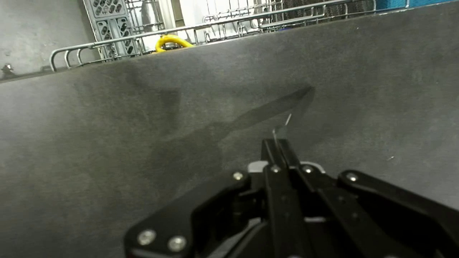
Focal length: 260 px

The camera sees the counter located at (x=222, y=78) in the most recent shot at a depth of 264 millimetres.
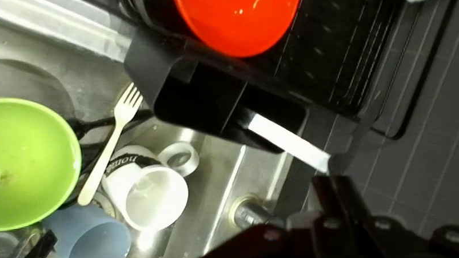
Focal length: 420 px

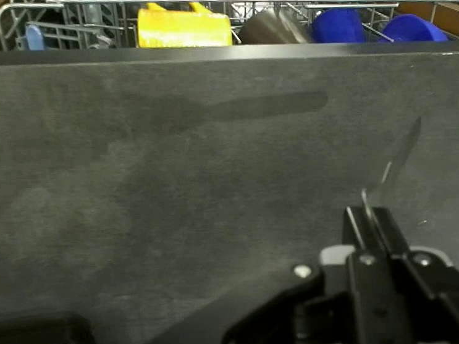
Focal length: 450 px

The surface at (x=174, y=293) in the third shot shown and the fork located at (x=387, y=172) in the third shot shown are 242 millimetres apart.
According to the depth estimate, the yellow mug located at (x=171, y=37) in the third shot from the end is 455 millimetres from the camera.
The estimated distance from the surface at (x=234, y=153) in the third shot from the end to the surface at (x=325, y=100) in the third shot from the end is 122 millimetres.
